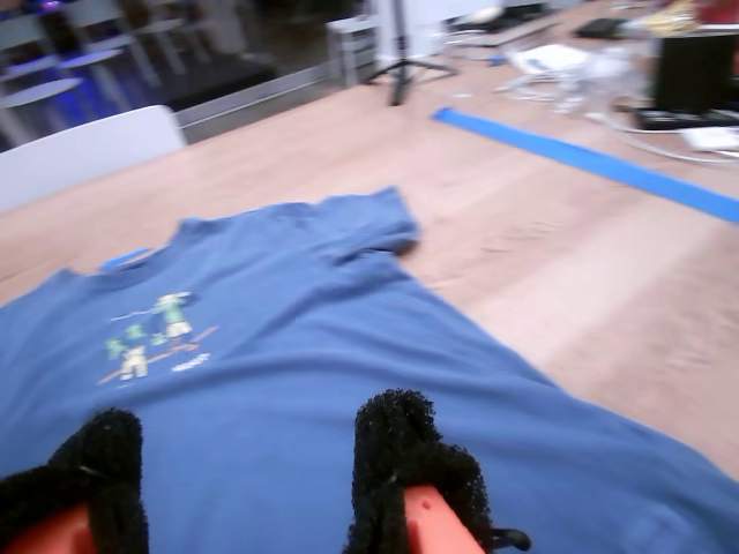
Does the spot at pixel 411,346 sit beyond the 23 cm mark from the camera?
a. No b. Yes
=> b
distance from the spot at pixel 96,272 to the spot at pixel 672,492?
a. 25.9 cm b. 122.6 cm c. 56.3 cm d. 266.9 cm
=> c
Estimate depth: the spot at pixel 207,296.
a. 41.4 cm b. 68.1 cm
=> a
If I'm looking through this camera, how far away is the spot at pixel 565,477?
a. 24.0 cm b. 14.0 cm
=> a
